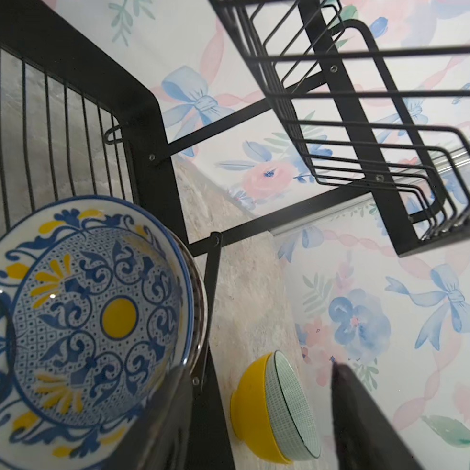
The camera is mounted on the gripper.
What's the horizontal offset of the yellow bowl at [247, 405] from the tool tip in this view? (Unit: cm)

1.7 centimeters to the left

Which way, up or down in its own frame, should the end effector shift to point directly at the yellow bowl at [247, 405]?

Down

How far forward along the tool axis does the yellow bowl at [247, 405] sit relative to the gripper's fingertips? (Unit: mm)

Approximately 155 millimeters

